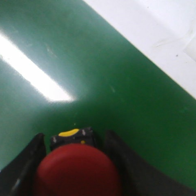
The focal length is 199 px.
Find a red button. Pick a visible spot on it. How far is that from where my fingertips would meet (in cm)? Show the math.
Where the fingertips would meet: pixel (76, 148), depth ≈ 11.7 cm
Red button: pixel (78, 171), depth ≈ 8.6 cm
Forward = object depth - fingertip depth = 8.6 - 11.7 = -3.1 cm
Right of the fingertips ≈ 0.1 cm
Down from the fingertips ≈ 0.2 cm
Straight-line distance = √(forward² + right² + down²) = √((-3.1)² + 0.1² + 0.2²) = 3.1 cm
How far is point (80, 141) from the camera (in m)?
0.12
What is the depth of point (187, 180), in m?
0.16
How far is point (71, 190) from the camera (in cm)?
8.5
